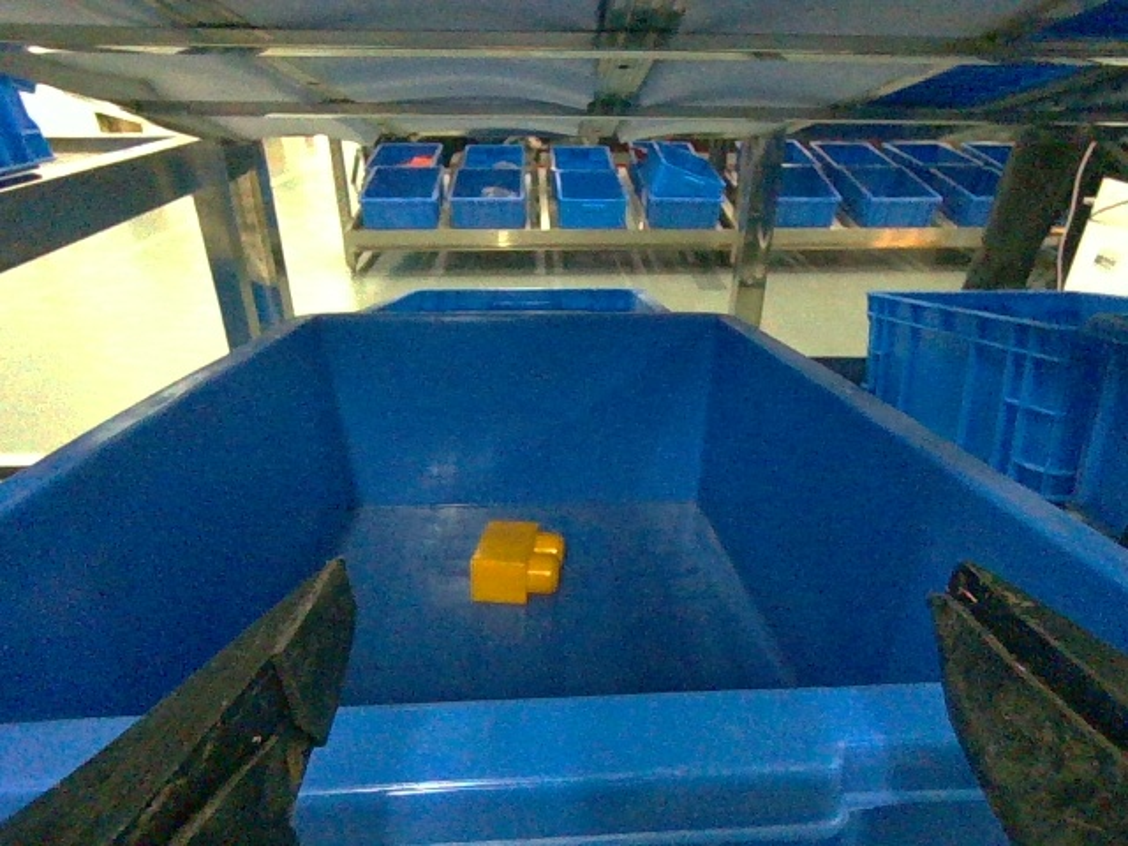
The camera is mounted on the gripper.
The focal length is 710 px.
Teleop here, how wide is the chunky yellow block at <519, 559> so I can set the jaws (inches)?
roughly 2.4in
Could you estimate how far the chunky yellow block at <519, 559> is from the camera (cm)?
roughly 48.2cm
